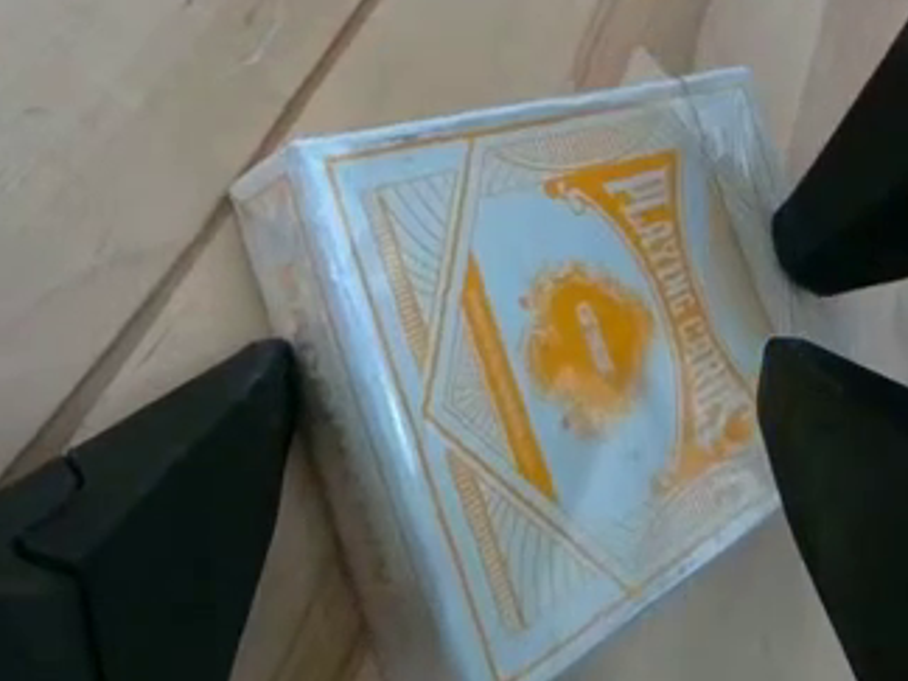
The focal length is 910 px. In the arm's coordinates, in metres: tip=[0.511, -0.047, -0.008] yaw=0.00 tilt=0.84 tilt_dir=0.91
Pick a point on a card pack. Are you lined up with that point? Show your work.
Card pack: at (522, 418)
Where the gripper would land, going straight down: (532, 376)
Error right in the picture ~ -0.004 m
Error up in the picture ~ -0.005 m
Picture right, in the arm's axes = (cos(yaw), sin(yaw)) = (cos(0.00), sin(0.00)) = (1.000, 0.000)
Picture up, in the arm's axes = (-sin(yaw), cos(yaw)) = (0.000, 1.000)
Move = error right * picture right + error up * picture up = -0.004 * (1.000, 0.000) + (-0.005) * (0.000, 1.000) = (-0.004, -0.005) m
Goal = tip + move = (0.511, -0.047) + (-0.004, -0.005) = (0.507, -0.052) m
Distance to move = sqrt((-0.004)**2 + (-0.005)**2) = 0.006 m
Lined up (within 0.02 m)? 0.006 < 0.02, so yes
